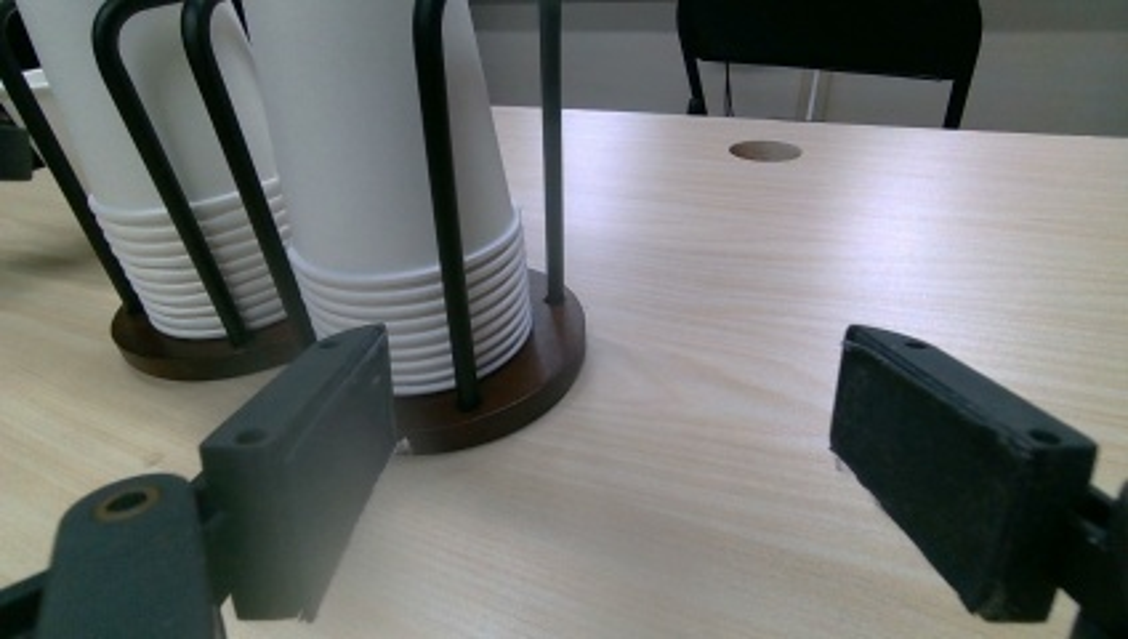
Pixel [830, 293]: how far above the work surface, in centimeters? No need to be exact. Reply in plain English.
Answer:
Its height is 0 cm.
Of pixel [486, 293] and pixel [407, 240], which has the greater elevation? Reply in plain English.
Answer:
It's pixel [407, 240].
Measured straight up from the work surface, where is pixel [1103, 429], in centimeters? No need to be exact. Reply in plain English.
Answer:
Its height is 0 cm.
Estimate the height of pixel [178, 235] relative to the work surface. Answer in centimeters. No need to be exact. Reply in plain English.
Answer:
Its height is 5 cm.
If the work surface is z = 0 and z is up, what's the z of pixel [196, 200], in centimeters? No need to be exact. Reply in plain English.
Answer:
Its height is 7 cm.
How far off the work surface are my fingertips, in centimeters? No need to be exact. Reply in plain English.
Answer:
The drop is 6 cm.
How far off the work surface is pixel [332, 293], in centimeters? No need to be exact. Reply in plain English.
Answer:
It's 5 cm up.
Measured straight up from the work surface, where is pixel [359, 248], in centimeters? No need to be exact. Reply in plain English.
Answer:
Its height is 6 cm.
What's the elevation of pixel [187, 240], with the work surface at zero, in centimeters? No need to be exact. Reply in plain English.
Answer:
Its height is 5 cm.
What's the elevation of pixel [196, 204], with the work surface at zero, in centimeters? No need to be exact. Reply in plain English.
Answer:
It's 6 cm up.
